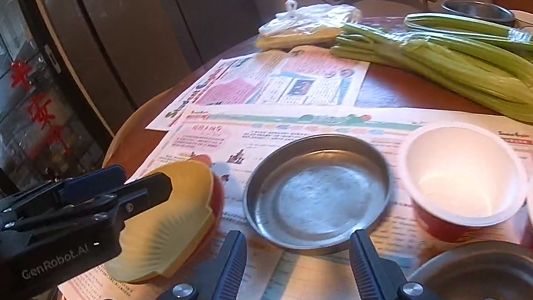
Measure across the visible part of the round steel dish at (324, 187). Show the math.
Real size ≈ 13.5 cm
Opposite edges: (266, 238), (371, 146)
Size in pixels = √((371 − 266)² + (238 − 146)²) = 140 px
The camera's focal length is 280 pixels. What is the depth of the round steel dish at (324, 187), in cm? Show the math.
Depth = focal length × real size ÷ size in pixels = 280 × 13.5 ÷ 140 = 27.0 cm
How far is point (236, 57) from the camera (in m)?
0.610
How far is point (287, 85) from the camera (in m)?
0.436
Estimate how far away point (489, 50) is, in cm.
27.0
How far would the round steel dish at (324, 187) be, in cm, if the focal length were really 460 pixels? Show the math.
Depth = focal length × real size ÷ size in pixels = 460 × 13.5 ÷ 140 = 44.4 cm
